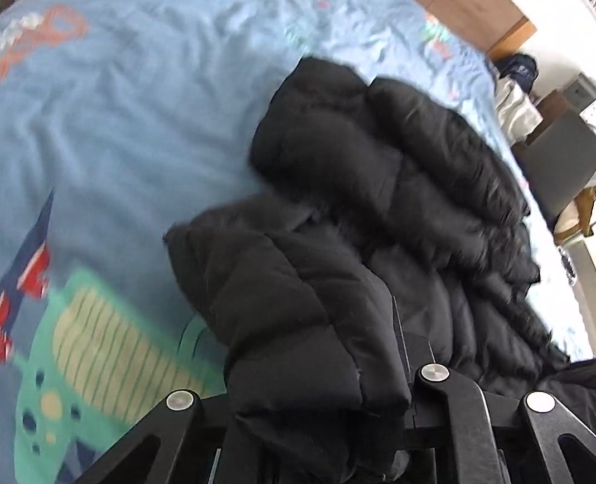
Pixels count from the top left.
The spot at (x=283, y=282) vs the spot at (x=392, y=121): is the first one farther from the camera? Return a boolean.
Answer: False
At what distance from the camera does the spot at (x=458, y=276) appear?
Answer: I'd estimate 36.0 centimeters.
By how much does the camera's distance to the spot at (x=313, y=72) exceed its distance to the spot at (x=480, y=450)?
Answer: by 36.5 centimeters
